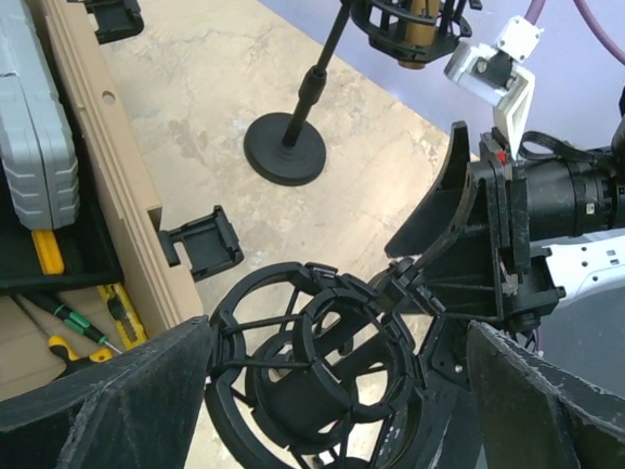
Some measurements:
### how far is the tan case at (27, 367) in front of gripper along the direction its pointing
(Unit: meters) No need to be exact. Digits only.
0.12

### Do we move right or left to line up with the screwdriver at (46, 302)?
left

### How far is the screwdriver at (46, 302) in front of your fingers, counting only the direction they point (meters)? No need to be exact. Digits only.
0.17

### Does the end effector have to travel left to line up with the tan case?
yes

